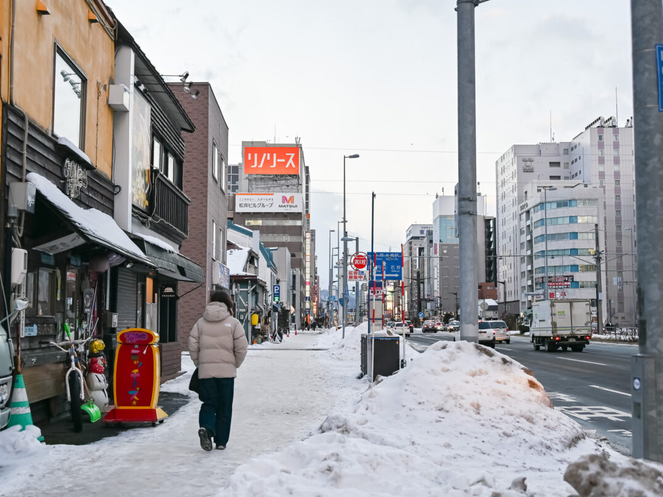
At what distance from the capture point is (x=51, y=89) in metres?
9.70

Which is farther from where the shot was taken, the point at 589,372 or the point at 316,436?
the point at 589,372

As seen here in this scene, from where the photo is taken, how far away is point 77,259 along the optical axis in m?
10.9

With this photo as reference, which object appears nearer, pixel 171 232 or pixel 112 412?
pixel 112 412

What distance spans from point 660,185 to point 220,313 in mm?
4994

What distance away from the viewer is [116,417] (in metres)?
9.44

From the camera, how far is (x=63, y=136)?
33.7 ft

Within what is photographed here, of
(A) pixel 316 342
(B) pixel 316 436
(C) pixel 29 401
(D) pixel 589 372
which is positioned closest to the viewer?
(B) pixel 316 436

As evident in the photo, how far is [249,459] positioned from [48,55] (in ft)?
21.3

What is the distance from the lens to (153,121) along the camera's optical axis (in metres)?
15.9

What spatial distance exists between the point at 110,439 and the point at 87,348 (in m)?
3.36

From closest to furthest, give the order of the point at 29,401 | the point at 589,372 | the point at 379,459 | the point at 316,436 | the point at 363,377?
the point at 379,459, the point at 316,436, the point at 29,401, the point at 363,377, the point at 589,372

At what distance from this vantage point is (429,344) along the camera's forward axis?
41.1 metres

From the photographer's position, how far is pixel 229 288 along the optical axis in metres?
35.9

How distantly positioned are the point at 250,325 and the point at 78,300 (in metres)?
30.3

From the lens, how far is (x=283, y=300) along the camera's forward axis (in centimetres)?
7976

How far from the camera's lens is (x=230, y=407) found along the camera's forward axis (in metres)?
7.93

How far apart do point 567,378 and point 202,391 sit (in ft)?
44.2

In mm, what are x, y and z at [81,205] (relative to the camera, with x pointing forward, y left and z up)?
(11086, 4170, 713)

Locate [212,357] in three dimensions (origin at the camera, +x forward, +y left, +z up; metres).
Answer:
(7.90, 1.40, -1.29)

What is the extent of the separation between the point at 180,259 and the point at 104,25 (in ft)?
18.0

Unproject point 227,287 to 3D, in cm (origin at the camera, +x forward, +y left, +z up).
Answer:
(3302, 513, -193)

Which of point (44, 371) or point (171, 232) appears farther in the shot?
point (171, 232)
